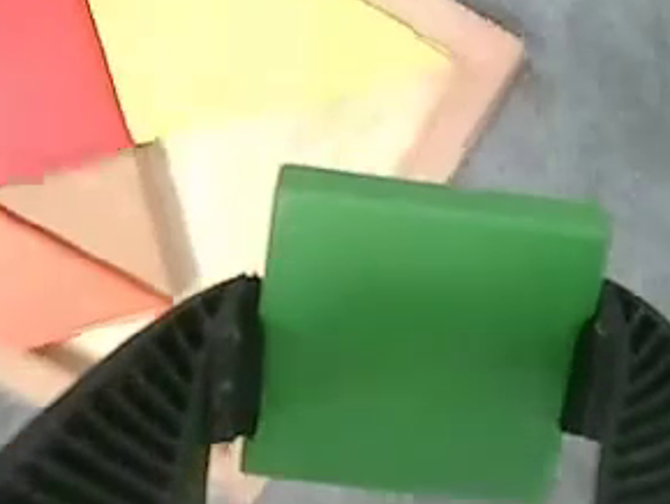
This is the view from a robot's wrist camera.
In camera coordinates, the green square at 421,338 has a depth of 13 cm.
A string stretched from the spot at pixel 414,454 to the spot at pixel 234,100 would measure 12 cm.
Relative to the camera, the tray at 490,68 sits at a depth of 22 cm.
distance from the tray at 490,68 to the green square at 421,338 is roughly 11 cm
